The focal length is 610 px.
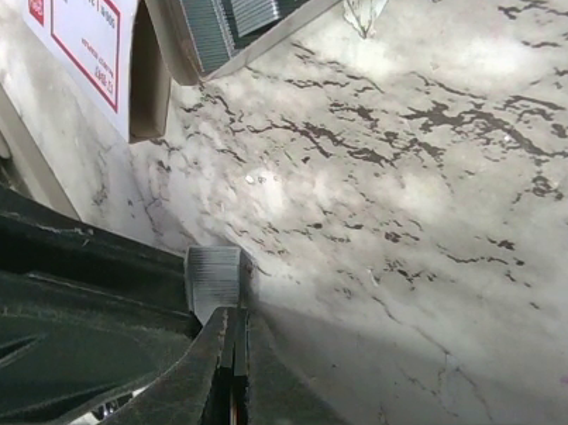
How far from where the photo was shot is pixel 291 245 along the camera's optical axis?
0.427 ft

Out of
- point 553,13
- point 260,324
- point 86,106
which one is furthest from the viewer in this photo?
point 86,106

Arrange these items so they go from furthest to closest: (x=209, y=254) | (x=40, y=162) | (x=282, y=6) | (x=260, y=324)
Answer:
(x=40, y=162) > (x=209, y=254) > (x=260, y=324) > (x=282, y=6)

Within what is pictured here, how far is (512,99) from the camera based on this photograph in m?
0.082

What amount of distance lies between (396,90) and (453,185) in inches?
0.68

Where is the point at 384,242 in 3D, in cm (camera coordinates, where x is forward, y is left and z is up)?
(10.8, -1.8, -0.5)

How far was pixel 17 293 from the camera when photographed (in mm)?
126

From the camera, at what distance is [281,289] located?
0.453ft

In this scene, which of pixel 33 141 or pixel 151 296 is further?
pixel 33 141

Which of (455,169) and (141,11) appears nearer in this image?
(455,169)

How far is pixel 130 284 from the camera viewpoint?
156 millimetres

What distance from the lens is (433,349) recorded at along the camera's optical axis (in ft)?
0.347

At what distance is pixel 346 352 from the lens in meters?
0.126

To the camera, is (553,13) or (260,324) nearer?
(553,13)

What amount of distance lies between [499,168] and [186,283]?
9.1 centimetres

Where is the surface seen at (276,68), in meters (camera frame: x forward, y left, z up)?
(0.118, 0.001, 0.027)

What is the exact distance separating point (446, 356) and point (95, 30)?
4.44 inches

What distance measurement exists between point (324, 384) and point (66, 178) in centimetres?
14.5

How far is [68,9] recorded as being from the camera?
0.529ft

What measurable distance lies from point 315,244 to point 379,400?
34 millimetres

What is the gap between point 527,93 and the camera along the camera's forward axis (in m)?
0.080

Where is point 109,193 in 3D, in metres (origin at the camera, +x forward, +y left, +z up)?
(0.203, 0.058, 0.006)

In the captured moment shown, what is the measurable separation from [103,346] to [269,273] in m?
0.042
